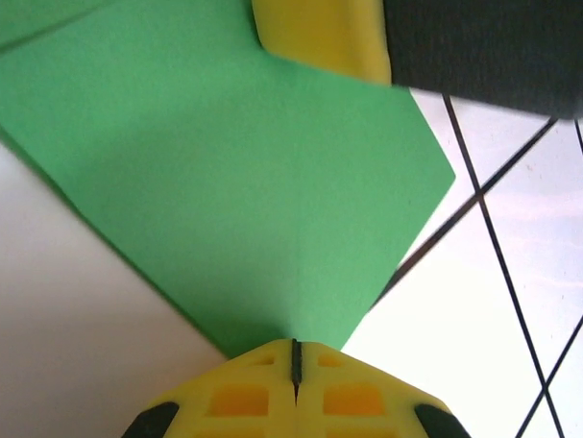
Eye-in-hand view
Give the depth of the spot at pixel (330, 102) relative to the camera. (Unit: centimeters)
10.6
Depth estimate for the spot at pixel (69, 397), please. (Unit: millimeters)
70
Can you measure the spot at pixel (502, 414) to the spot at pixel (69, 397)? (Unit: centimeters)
15.8
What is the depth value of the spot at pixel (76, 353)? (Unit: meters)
0.071
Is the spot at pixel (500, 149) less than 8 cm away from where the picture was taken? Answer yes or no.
no
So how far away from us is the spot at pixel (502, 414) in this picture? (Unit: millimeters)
152
